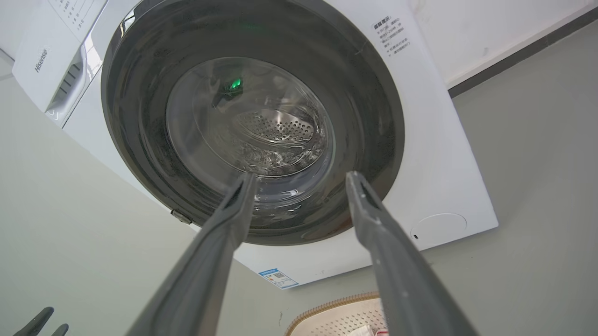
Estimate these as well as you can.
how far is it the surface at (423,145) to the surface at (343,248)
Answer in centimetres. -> 32 centimeters
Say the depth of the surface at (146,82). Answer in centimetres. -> 35 centimeters
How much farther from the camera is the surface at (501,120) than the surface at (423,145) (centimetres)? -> 32 centimeters
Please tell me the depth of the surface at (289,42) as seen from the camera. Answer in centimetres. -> 29 centimeters
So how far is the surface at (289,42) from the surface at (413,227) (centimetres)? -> 44 centimeters
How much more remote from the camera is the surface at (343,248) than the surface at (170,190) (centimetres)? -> 9 centimeters
